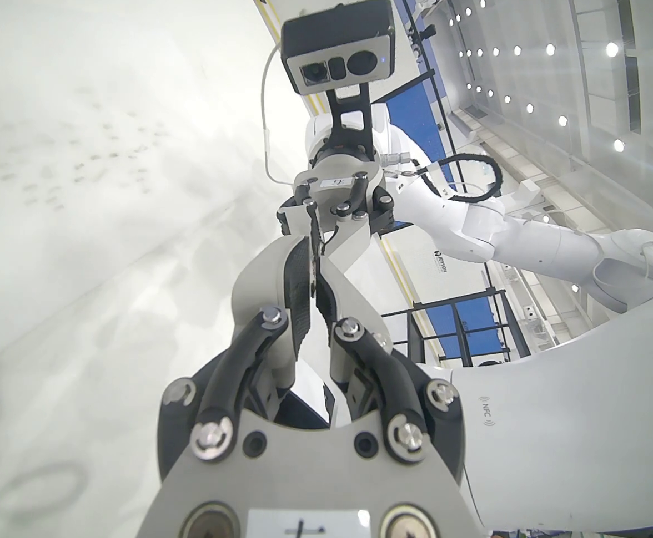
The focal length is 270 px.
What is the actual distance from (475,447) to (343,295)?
35.9 cm

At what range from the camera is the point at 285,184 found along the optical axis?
1.433 ft

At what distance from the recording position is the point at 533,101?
4.91 m

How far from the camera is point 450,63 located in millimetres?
5409

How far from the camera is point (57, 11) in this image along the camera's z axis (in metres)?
0.16

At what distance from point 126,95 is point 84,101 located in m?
0.04

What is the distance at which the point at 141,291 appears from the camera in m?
0.19

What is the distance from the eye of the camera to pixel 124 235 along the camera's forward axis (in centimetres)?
18.7

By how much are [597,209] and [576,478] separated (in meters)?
6.16

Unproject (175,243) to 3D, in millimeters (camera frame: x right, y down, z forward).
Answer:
(-133, -23, 225)

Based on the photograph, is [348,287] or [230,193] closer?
[348,287]

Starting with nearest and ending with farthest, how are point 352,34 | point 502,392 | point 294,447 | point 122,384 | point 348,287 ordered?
point 294,447, point 348,287, point 352,34, point 122,384, point 502,392

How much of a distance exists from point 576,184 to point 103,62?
22.289ft

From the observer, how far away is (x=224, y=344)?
25.2 centimetres

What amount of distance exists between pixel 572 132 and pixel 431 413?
6631 mm

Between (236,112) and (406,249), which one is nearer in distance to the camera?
(236,112)

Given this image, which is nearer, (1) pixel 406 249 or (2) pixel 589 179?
(1) pixel 406 249

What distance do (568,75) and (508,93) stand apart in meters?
1.57

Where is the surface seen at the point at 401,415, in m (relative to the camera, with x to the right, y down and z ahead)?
(0.018, 0.036, 0.066)

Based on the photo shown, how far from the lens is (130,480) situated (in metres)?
0.16

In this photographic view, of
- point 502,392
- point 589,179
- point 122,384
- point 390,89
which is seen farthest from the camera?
point 589,179

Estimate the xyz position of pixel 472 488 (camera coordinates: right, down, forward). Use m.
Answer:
(0.182, 0.272, 0.323)

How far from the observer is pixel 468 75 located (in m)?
5.51
